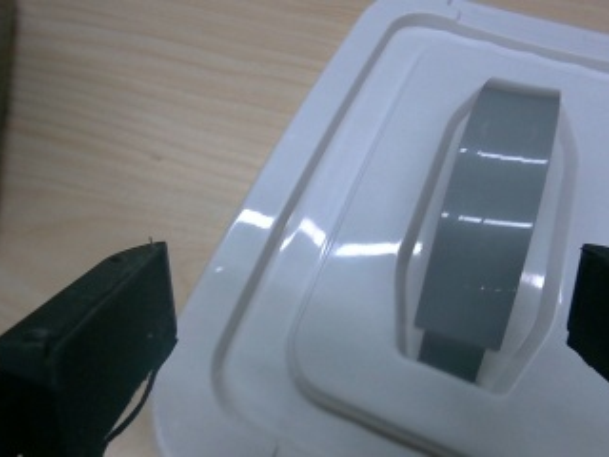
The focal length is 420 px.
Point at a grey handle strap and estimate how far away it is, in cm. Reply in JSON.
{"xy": [490, 237], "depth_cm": 11.4}
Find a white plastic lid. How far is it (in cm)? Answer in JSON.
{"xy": [463, 229], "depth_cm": 11.6}
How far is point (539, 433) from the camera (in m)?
0.13
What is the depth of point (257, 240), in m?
0.15
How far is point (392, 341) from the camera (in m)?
0.14
